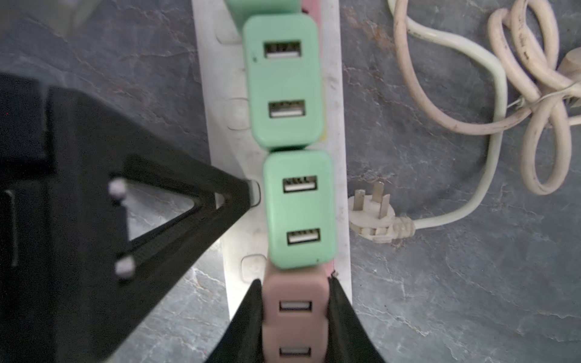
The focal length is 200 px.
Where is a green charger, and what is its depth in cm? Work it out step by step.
Position in the image: (299, 187)
Edge pixels: (296, 150), (304, 266)
Size in the image = √((304 − 296)² + (266 − 150)²) = 116 px
Actual size ≈ 4.3 cm
Distance from the camera = focal length × actual size ÷ size in the image = 200 × 4.3 ÷ 116 = 7.4 cm
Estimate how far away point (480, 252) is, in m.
0.172
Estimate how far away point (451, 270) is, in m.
0.171
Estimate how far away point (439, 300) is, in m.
0.173
